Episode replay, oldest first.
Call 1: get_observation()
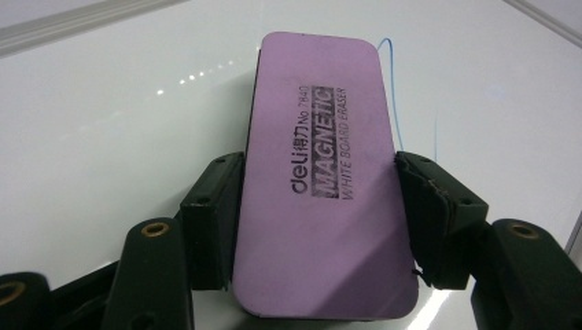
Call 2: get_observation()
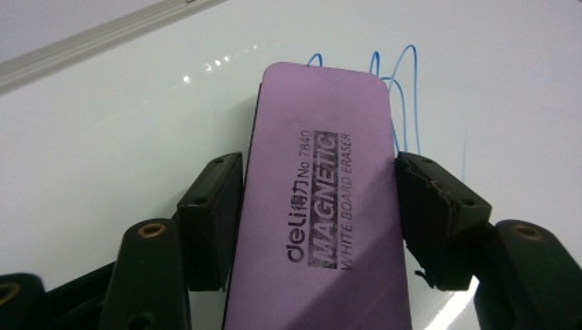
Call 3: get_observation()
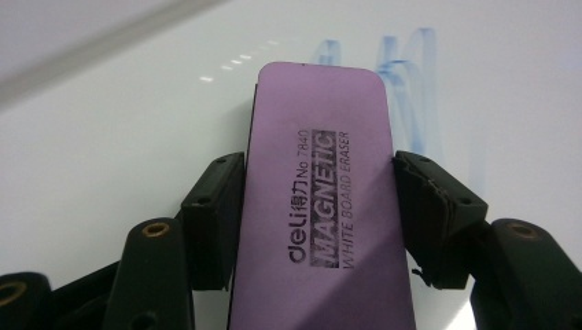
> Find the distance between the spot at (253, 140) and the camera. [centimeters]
9.2 cm
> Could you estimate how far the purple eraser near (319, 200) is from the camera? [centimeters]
8.4 cm
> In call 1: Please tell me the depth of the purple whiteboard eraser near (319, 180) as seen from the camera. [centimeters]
8.5 cm
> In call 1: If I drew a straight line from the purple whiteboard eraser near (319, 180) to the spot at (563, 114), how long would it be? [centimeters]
20.0 cm
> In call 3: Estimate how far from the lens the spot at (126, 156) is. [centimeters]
13.2 cm
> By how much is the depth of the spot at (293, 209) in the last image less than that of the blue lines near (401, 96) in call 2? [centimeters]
7.3 cm
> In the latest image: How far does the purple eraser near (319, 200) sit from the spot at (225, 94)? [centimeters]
8.9 cm
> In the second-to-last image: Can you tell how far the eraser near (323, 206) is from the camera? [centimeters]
8.5 cm
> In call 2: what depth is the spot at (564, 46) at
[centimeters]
18.9 cm
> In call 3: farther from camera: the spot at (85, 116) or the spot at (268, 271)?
The spot at (85, 116)
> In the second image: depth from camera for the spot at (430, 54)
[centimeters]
17.3 cm
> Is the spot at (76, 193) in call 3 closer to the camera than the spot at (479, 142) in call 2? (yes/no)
Yes
